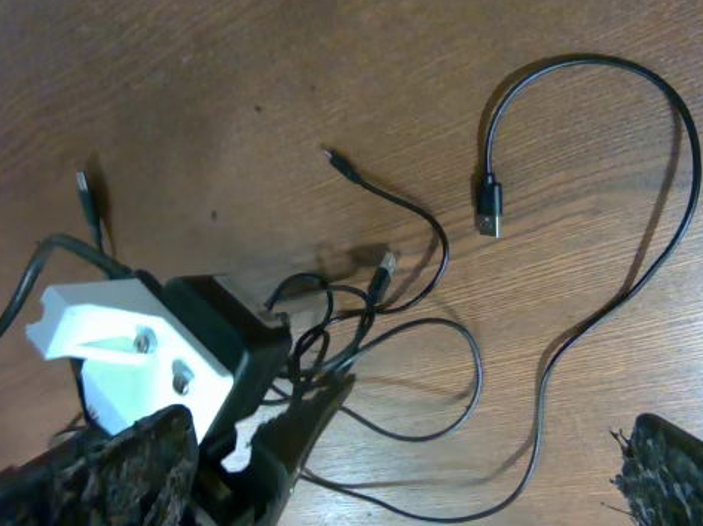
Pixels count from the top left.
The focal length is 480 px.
<question>Would the hand remain short of the plug at (488, 216) following a 10 inches forward move along its axis? Answer yes or no.</question>
<answer>no</answer>
<question>Say whether the plug at (488, 216) is left of the gripper. Answer yes or no.</question>
<answer>no</answer>
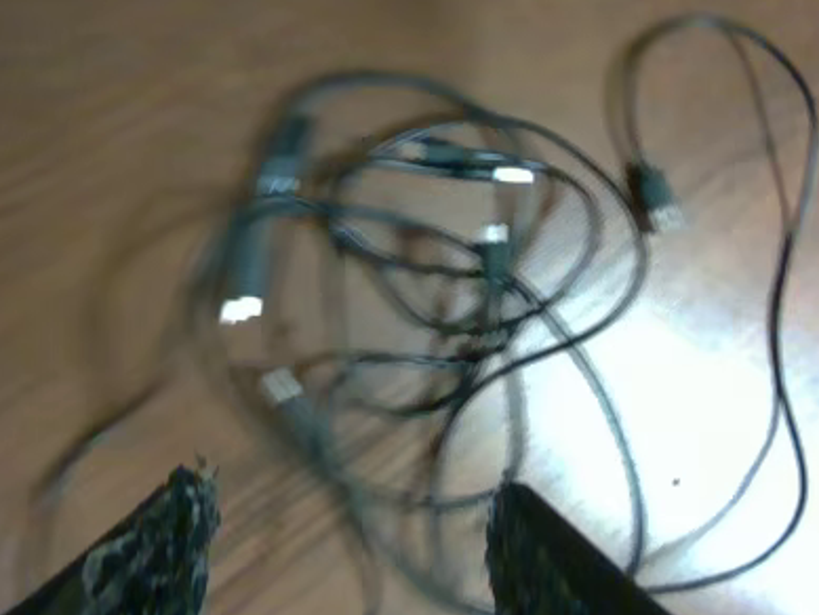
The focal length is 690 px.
<question>Would the hand remain short of the plug at (660, 211) following a 20 inches forward move along its axis? Answer yes or no.</question>
<answer>no</answer>
<question>Say whether the plug at (660, 211) is left of the gripper. Answer yes or no.</question>
<answer>no</answer>
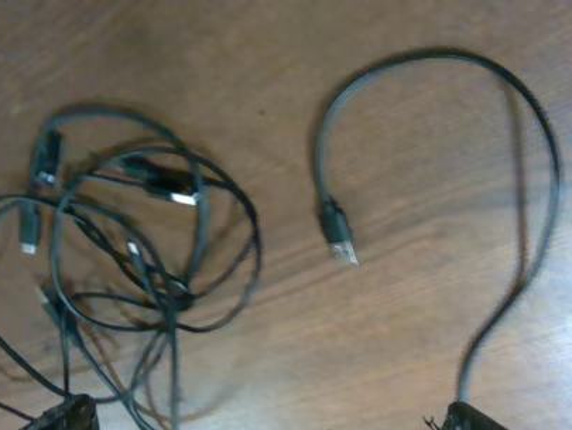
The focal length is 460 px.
<question>Would the hand remain short of the plug at (332, 219) following a 4.5 inches forward move along its axis? Answer yes or no.</question>
<answer>yes</answer>
<question>Say whether the plug at (332, 219) is left of the gripper. Answer yes or no.</question>
<answer>no</answer>
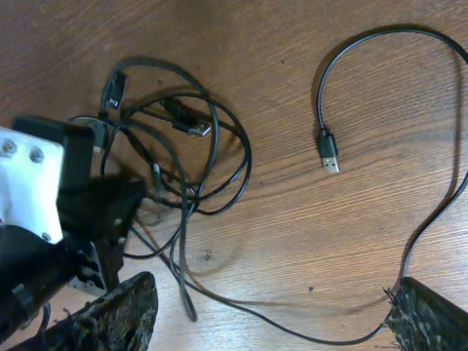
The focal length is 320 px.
<question>Would the hand remain short of the plug at (326, 141) following a 4 inches forward move along its axis? Answer yes or no.</question>
<answer>yes</answer>
<question>Say whether the plug at (326, 141) is left of the gripper. Answer yes or no.</question>
<answer>no</answer>
